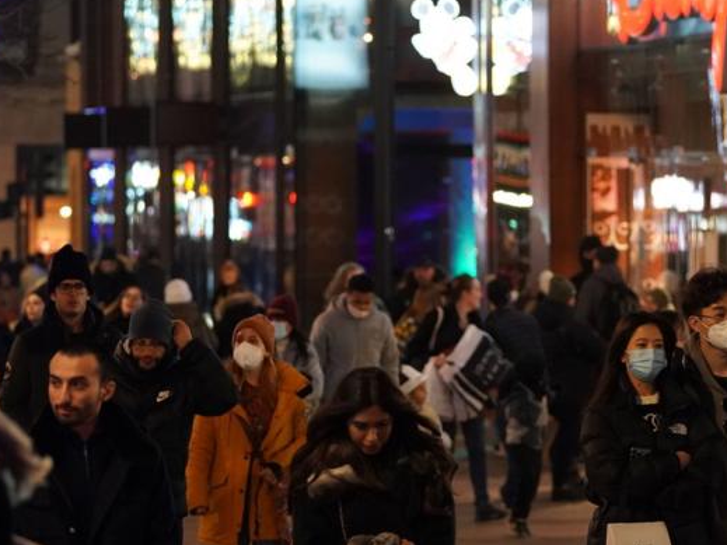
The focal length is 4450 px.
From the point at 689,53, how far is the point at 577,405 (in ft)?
24.9

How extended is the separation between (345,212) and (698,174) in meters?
23.9

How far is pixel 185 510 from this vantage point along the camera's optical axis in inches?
786

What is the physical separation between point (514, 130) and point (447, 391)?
17.3 m

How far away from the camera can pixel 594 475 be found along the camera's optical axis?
16.7m

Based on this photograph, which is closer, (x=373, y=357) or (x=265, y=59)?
(x=373, y=357)

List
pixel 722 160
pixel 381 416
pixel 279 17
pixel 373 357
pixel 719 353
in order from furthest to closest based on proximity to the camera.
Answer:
1. pixel 279 17
2. pixel 722 160
3. pixel 373 357
4. pixel 719 353
5. pixel 381 416

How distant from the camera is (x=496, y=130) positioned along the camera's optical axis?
4880 centimetres

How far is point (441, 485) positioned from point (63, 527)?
204 cm

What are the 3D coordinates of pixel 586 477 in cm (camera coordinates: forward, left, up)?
(1702, -85, -78)

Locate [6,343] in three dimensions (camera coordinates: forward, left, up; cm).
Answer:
(3936, 316, -63)

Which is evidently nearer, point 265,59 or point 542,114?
point 542,114

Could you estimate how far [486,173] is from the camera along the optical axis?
49.6 m

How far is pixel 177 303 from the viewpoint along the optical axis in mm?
31540

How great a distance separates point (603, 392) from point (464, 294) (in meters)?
16.9

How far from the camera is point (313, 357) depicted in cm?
2756

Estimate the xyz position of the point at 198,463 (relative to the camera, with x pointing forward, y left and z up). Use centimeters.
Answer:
(2016, 75, -86)

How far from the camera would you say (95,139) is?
6996cm

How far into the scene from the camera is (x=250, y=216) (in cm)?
6911

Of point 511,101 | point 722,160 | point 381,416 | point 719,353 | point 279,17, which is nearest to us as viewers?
point 381,416

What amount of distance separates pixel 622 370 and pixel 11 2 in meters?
14.0

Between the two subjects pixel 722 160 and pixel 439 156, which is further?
pixel 439 156

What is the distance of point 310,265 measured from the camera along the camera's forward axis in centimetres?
6379
